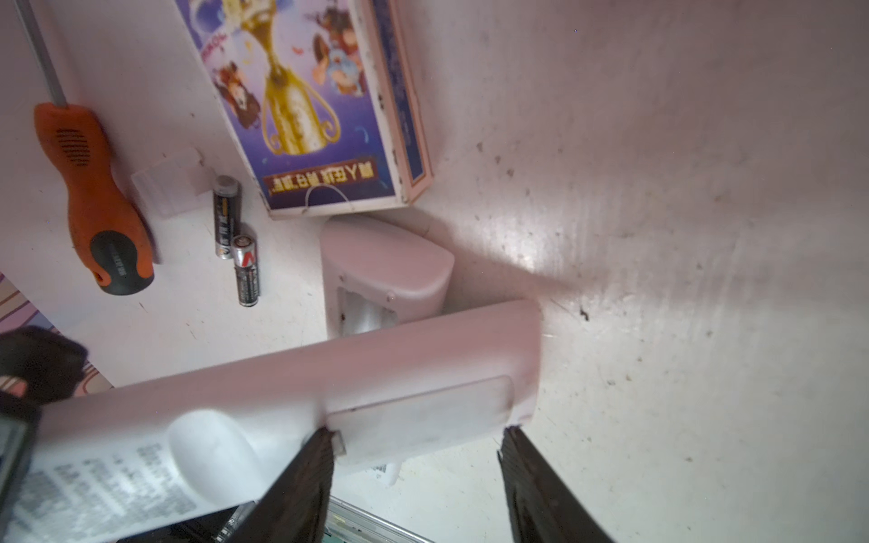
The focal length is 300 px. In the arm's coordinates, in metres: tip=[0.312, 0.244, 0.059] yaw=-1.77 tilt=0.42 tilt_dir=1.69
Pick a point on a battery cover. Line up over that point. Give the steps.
Battery cover: at (423, 413)
Going straight down, the gripper lands at: (417, 437)
Offset right in the image ~ 0.001 m
Offset up in the image ~ 0.007 m
Image right, in the arm's axes = (cos(yaw), sin(yaw)) = (cos(-1.77), sin(-1.77)) = (-0.198, -0.980)
Image up, in the arm's axes = (-sin(yaw), cos(yaw)) = (0.980, -0.198)
Move = offset right * image right + offset up * image up = 0.001 * (-0.198, -0.980) + 0.007 * (0.980, -0.198) = (0.007, -0.002) m
Goal = tip + move = (0.312, 0.244) + (0.007, -0.002) = (0.319, 0.242) m
Length of the move = sqrt(0.007**2 + (-0.002)**2) = 0.007 m
Already lined up (within 0.02 m)? 0.007 < 0.02, so yes
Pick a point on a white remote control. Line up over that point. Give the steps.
White remote control: at (291, 376)
Going straight down, the gripper lands at: (417, 437)
Offset right in the image ~ -0.037 m
Offset up in the image ~ 0.020 m
Image right, in the arm's axes = (cos(yaw), sin(yaw)) = (cos(-1.77), sin(-1.77)) = (-0.198, -0.980)
Image up, in the arm's axes = (-sin(yaw), cos(yaw)) = (0.980, -0.198)
Move = offset right * image right + offset up * image up = -0.037 * (-0.198, -0.980) + 0.020 * (0.980, -0.198) = (0.027, 0.032) m
Goal = tip + move = (0.312, 0.244) + (0.027, 0.032) = (0.339, 0.276) m
Length of the move = sqrt(0.027**2 + 0.032**2) = 0.042 m
Already lined up (within 0.02 m)? 0.042 >= 0.02, so no
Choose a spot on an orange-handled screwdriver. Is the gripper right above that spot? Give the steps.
Orange-handled screwdriver: at (94, 188)
Going straight down, the gripper lands at: (417, 437)
Offset right in the image ~ -0.195 m
Offset up in the image ~ 0.039 m
Image right, in the arm's axes = (cos(yaw), sin(yaw)) = (cos(-1.77), sin(-1.77)) = (-0.198, -0.980)
Image up, in the arm's axes = (-sin(yaw), cos(yaw)) = (0.980, -0.198)
Move = offset right * image right + offset up * image up = -0.195 * (-0.198, -0.980) + 0.039 * (0.980, -0.198) = (0.077, 0.183) m
Goal = tip + move = (0.312, 0.244) + (0.077, 0.183) = (0.389, 0.427) m
Length of the move = sqrt(0.077**2 + 0.183**2) = 0.199 m
Lined up (within 0.02 m)? 0.199 >= 0.02, so no
